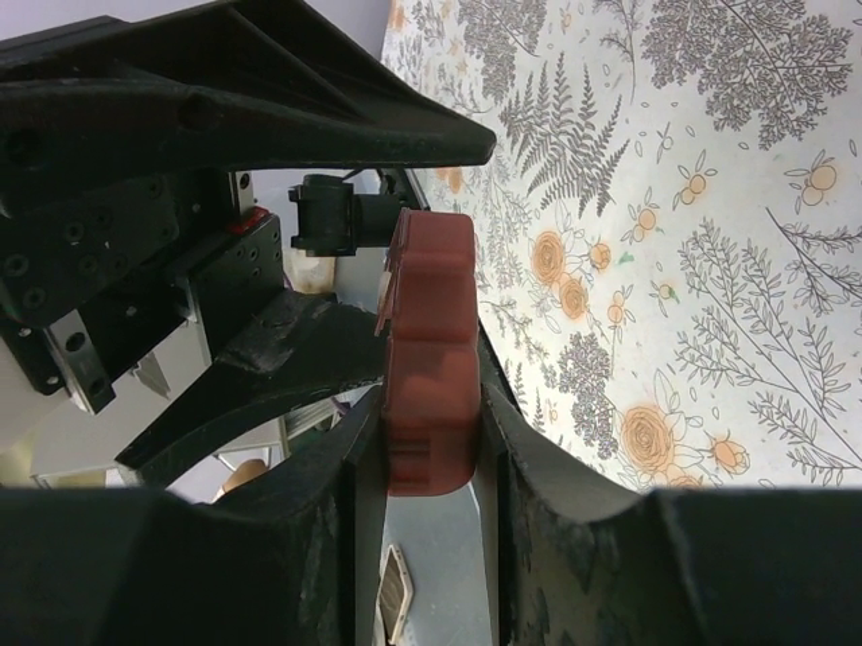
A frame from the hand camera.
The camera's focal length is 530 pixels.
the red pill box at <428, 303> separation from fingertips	3 centimeters
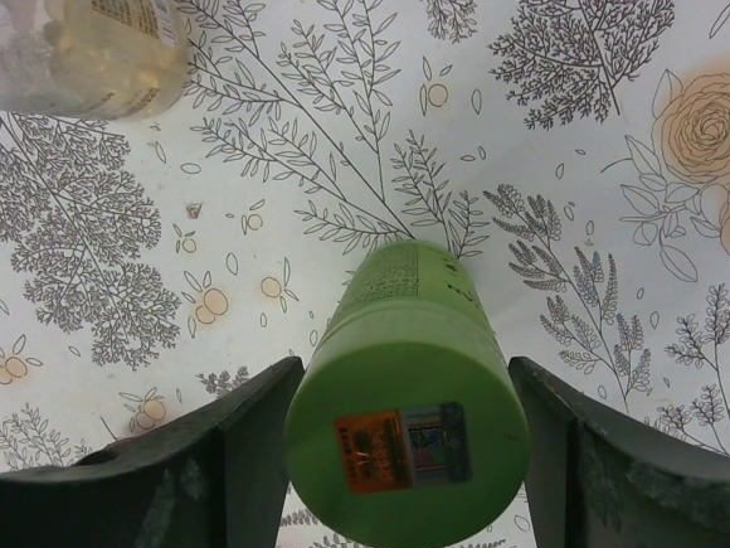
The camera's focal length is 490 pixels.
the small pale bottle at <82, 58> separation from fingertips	12 centimeters
